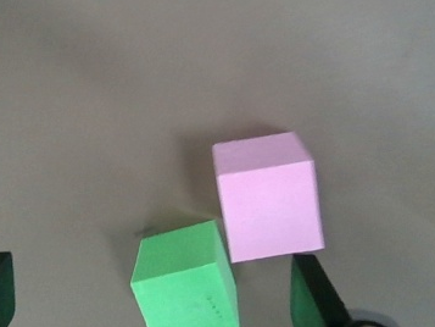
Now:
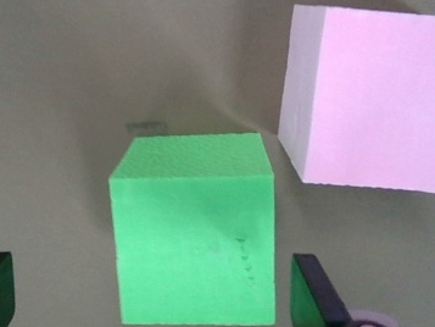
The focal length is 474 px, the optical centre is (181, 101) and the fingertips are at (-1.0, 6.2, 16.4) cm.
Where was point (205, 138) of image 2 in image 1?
[181, 232]
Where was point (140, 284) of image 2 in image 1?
out of view
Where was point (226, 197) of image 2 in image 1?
[194, 278]
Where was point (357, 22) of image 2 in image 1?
[235, 180]
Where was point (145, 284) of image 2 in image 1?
out of view
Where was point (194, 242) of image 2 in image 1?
[185, 305]
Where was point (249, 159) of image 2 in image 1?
[205, 250]
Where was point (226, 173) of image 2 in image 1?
[192, 265]
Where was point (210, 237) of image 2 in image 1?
[192, 300]
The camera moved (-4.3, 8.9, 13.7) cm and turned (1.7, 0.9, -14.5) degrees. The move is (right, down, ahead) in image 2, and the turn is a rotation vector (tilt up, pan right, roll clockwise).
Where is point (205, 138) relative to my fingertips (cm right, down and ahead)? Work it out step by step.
Match in image 1: (181, 232)
Lens distortion: small
Corrected for the turn = (181, 232) rotated by (-1.7, -0.9, 14.5) degrees = (139, 242)
Shift in y = 242 − 138 = 104 px
Pixels from centre = 242 − 101 = 141 px
Depth = (focal length × move down − pixels from centre × move ahead) / shift = (474 × 8.9 − 141 × 13.7) / 104 = (4218.6 − 1931.7) / 104 = 2286.9 / 104 = 22.0 cm
Right of the camera = (x − centre x) × depth / focal length = (205 − 181) × 22.0 / 474 = 1.1 cm
Down from the camera = (y − centre y) × depth / focal length = (138 − 101) × 22.0 / 474 = 1.7 cm
Offset = (right, down, depth) − fingertips = (1.1, 1.7, 22.0) − (-1.0, 6.2, 16.4) = (2.1, -4.5, 5.6) cm
Is that point where the fingertips would close? no
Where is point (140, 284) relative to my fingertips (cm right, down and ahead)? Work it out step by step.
Match in image 1: out of view, so can't triangulate
Depth by eye ≈ 17.5 cm
Right of the camera = (x − centre x) × depth / focal length = (140 − 181) × 17.5 / 474 = -1.5 cm
Down from the camera = (y − centre y) × depth / focal length = (284 − 101) × 17.5 / 474 = 6.8 cm
Offset = (right, down, depth) − fingertips = (-1.5, 6.8, 17.5) − (-1.0, 6.2, 16.4) = (-0.5, 0.6, 1.1) cm
Is that point where the fingertips would close? maybe
